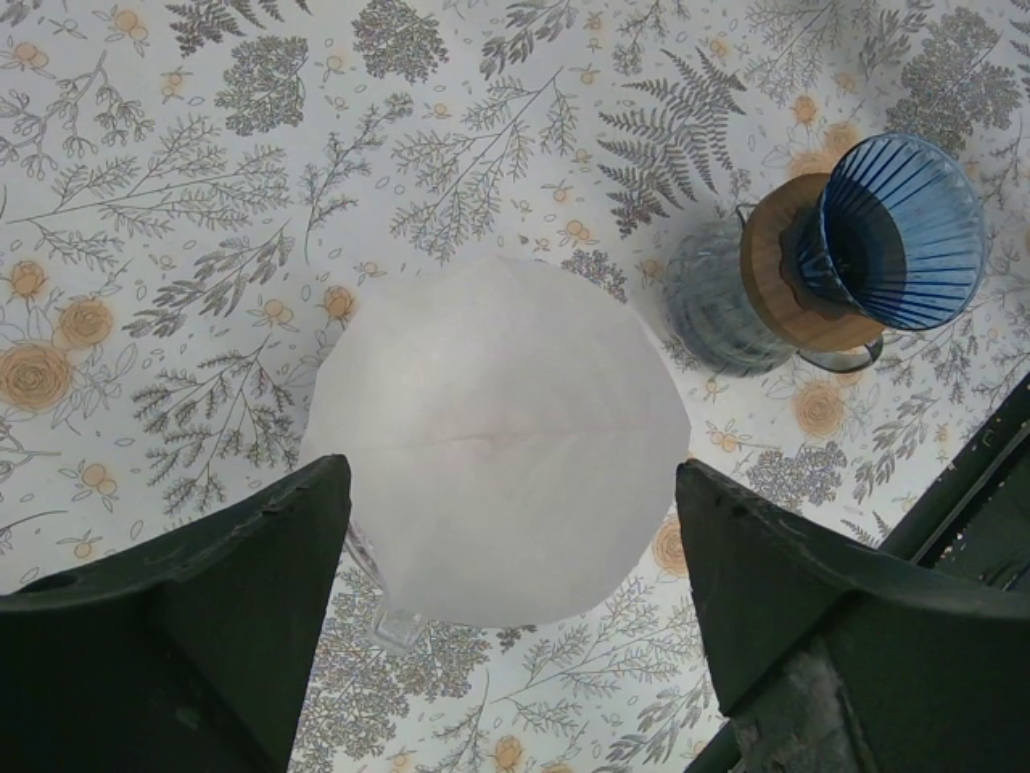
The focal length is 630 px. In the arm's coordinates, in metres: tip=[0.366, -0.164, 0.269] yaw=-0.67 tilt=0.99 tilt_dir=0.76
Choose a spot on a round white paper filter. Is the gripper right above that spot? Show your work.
Round white paper filter: at (485, 387)
Where the gripper would land: (487, 471)
Gap right in the image ≈ -0.001 m
Gap up in the image ≈ 0.024 m
Image right, in the arm's axes = (cos(yaw), sin(yaw)) = (cos(-0.67), sin(-0.67)) = (0.784, -0.621)
Image up, in the arm's axes = (-sin(yaw), cos(yaw)) = (0.621, 0.784)
Move = gap right × image right + gap up × image up = -0.001 × (0.784, -0.621) + 0.024 × (0.621, 0.784) = (0.014, 0.019) m
New position = tip + move = (0.366, -0.164) + (0.014, 0.019) = (0.380, -0.145) m
Distance to move = √(0.014² + 0.019²) = 0.024 m
Lined up (within 0.02 m)? 0.024 ≥ 0.02, so no
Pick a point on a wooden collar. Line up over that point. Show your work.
Wooden collar: at (771, 277)
Where the gripper would land: (487, 471)
Gap right in the image ≈ 0.172 m
Gap up in the image ≈ 0.102 m
Image right, in the arm's axes = (cos(yaw), sin(yaw)) = (cos(-0.67), sin(-0.67)) = (0.784, -0.621)
Image up, in the arm's axes = (-sin(yaw), cos(yaw)) = (0.621, 0.784)
Move = gap right × image right + gap up × image up = 0.172 × (0.784, -0.621) + 0.102 × (0.621, 0.784) = (0.198, -0.027) m
New position = tip + move = (0.366, -0.164) + (0.198, -0.027) = (0.564, -0.191) m
Distance to move = √(0.198² + (-0.027)²) = 0.200 m
Lined up to begin with (within 0.02 m)? 0.200 ≥ 0.02, so no
